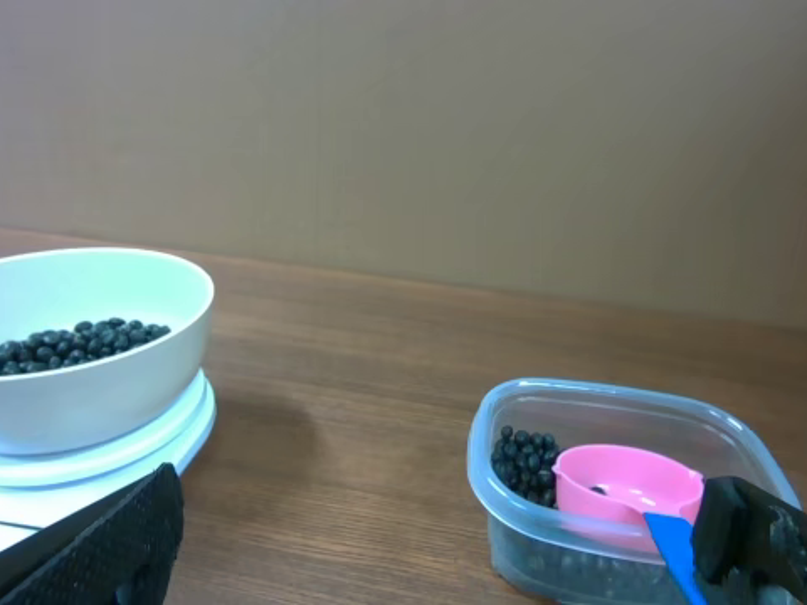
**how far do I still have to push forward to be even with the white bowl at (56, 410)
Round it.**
14cm

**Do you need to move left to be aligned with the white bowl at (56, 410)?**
Yes

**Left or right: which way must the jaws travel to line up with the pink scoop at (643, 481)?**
Right

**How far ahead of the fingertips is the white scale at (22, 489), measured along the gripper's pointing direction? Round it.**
14cm

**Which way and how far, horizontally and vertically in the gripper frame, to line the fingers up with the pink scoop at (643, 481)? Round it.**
Right: 11cm / down: 15cm

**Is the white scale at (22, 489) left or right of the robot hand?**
Left

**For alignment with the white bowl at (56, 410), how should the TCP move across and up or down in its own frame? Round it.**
Left: 19cm / down: 9cm

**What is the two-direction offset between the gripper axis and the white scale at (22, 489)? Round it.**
Left: 23cm / down: 14cm

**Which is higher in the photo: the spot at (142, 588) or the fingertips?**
The fingertips

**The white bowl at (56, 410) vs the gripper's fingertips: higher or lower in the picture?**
Higher

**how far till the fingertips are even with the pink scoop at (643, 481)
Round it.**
17cm

